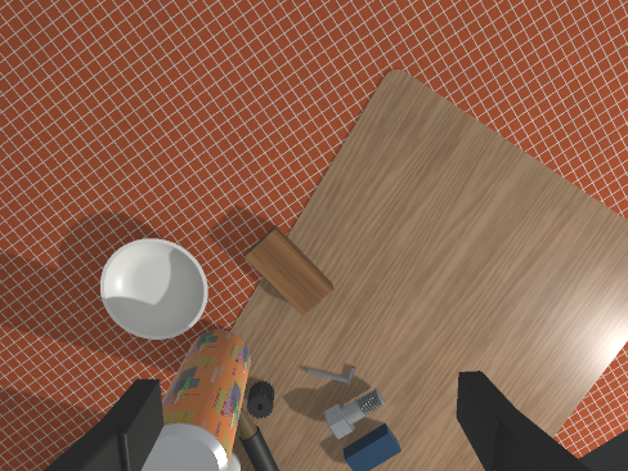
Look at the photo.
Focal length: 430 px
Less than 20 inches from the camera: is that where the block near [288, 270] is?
Yep

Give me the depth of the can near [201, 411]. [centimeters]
25.6 centimeters, roughly.

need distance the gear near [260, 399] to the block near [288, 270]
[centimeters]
It comes to 11.2 centimeters.

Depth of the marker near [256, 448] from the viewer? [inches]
Looks like 14.7 inches.

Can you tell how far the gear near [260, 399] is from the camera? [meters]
Roughly 0.359 meters from the viewpoint.

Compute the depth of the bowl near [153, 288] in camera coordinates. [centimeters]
The camera is 35.7 centimeters from the bowl near [153, 288].

